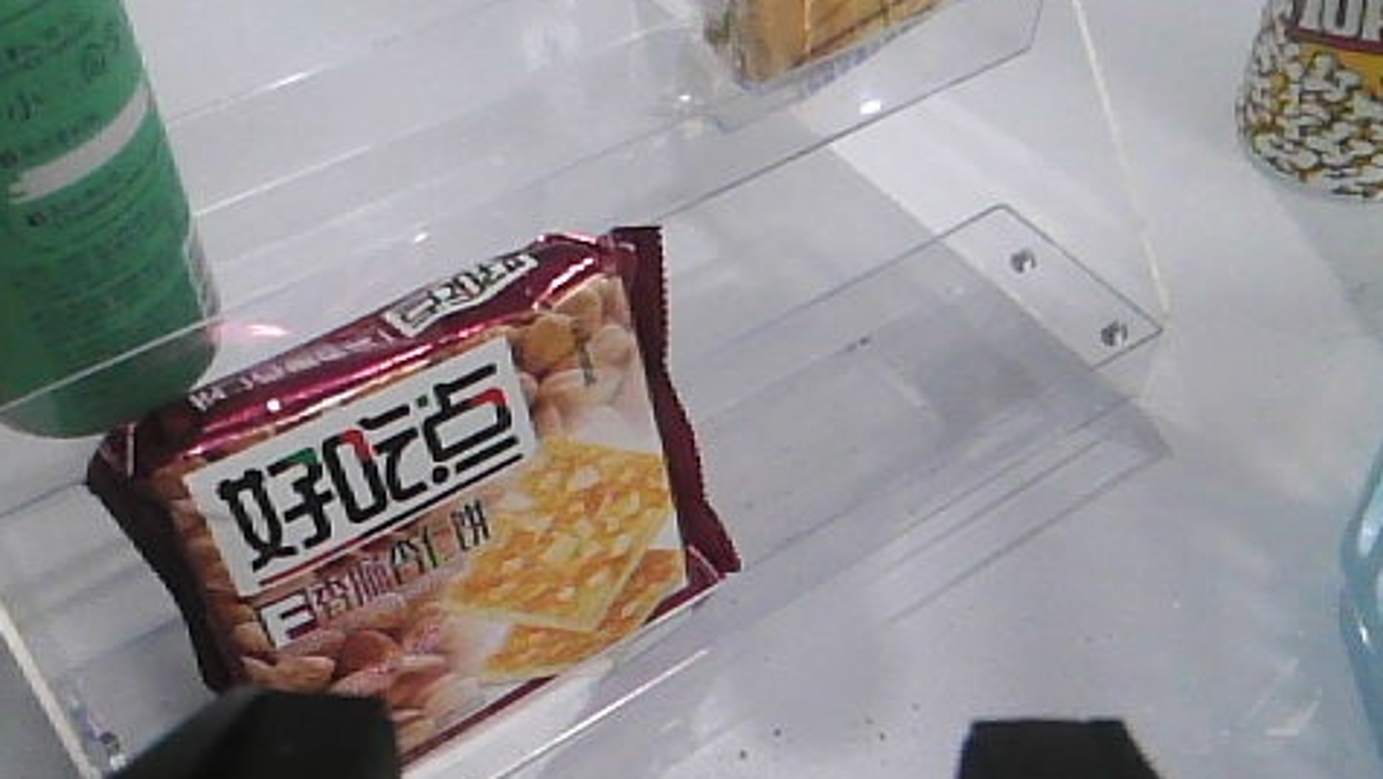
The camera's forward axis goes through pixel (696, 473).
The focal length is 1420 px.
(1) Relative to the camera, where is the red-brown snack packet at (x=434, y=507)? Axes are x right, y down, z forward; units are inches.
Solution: [-2.5, 0.3, 13.6]
